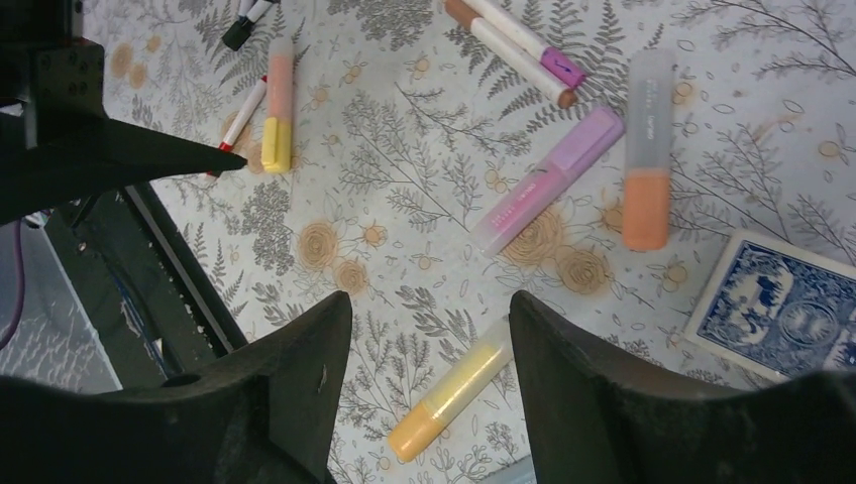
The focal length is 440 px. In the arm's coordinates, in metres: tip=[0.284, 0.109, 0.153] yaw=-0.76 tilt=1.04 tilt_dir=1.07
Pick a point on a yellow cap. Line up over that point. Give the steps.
Yellow cap: at (417, 429)
Going straight down, the gripper lands at: (525, 298)
Error right in the picture ≈ -0.070 m
Error up in the picture ≈ -0.086 m
Picture right, in the arm's axes = (cos(yaw), sin(yaw)) = (cos(-0.76), sin(-0.76)) = (0.725, -0.689)
Picture up, in the arm's axes = (-sin(yaw), cos(yaw)) = (0.689, 0.725)
Move = error right × picture right + error up × picture up = -0.070 × (0.725, -0.689) + (-0.086) × (0.689, 0.725) = (-0.110, -0.014) m
Target = tip + move = (0.284, 0.109) + (-0.110, -0.014) = (0.174, 0.095) m
Length of the move = √((-0.110)² + (-0.014)²) = 0.111 m
Lined up before moving (within 0.02 m)? 0.111 ≥ 0.02, so no
